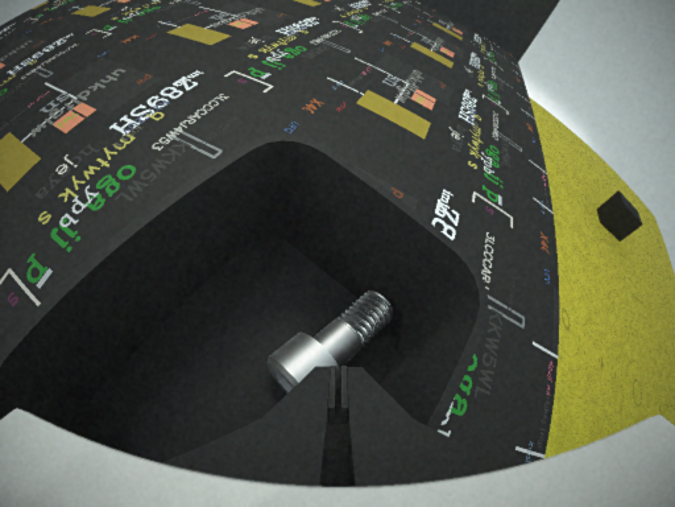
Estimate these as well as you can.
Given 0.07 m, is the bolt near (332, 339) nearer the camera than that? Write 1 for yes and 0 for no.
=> 0
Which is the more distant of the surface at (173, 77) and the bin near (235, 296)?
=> surface at (173, 77)
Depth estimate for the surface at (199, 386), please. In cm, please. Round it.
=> 13
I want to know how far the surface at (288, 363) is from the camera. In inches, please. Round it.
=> 5
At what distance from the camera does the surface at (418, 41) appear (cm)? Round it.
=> 46
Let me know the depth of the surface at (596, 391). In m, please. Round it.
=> 1.33
